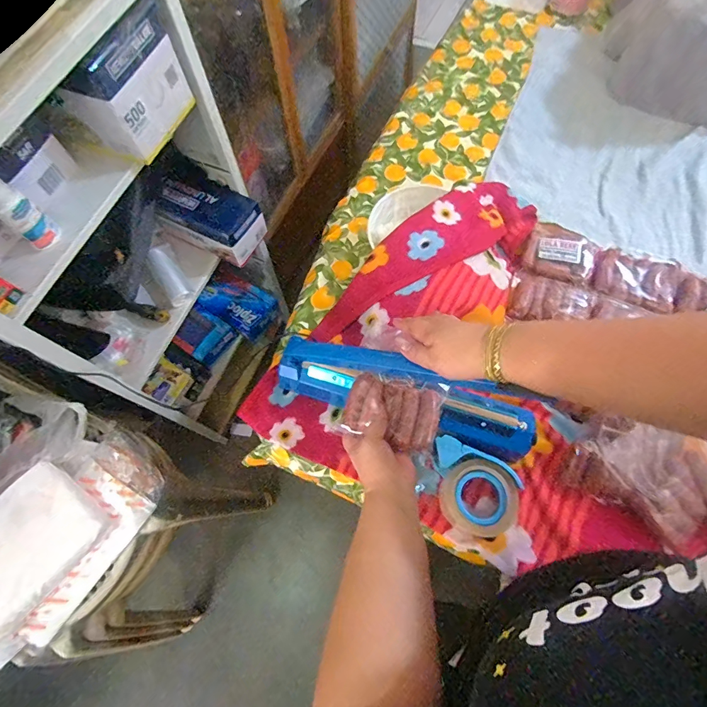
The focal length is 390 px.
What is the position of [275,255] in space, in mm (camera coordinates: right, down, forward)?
(-236, -296, 1177)

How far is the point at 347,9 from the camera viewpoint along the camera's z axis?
40.72 inches

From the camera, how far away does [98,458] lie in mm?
696

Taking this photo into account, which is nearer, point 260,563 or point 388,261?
point 388,261

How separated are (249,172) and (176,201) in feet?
1.061

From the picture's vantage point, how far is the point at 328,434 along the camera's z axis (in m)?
0.637

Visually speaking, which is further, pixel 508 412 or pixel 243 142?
pixel 243 142

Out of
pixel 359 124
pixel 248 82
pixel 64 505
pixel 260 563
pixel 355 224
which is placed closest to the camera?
pixel 64 505

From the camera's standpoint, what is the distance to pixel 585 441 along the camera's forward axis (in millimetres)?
584

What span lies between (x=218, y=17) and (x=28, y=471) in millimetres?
937

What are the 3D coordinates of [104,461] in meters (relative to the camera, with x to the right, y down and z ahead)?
(-0.447, 0.194, 0.698)

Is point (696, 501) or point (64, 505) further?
point (64, 505)

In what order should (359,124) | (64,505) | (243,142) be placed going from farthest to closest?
(359,124)
(243,142)
(64,505)

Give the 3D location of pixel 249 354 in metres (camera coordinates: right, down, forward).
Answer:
(-0.300, 0.001, 1.128)

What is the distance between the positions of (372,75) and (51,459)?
1467 mm

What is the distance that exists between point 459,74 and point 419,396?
0.839m

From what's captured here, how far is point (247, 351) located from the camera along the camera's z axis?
1.122m

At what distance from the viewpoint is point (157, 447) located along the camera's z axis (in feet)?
2.926

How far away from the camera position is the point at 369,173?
839 mm

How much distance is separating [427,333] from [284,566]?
3.467 feet

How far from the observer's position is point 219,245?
823mm

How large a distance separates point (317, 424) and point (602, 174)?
2.556 feet

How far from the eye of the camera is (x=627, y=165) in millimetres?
826
